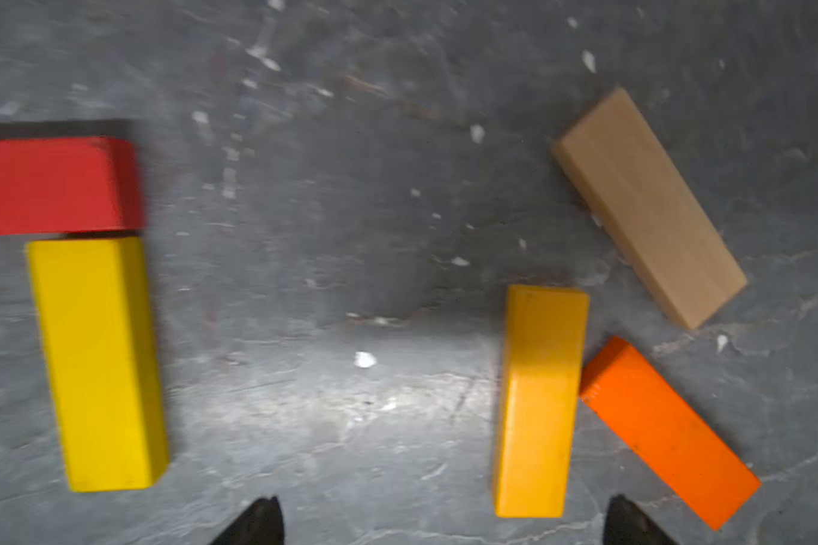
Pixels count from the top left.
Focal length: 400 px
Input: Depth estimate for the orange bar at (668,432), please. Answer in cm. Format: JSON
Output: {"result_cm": 17.2}
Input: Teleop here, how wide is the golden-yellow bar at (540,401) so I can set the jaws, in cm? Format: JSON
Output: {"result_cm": 3.2}
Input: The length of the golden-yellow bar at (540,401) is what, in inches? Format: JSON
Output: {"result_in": 3.6}
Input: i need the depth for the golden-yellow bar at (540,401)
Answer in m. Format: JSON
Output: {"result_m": 0.164}
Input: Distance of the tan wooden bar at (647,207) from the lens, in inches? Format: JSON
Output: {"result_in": 6.1}
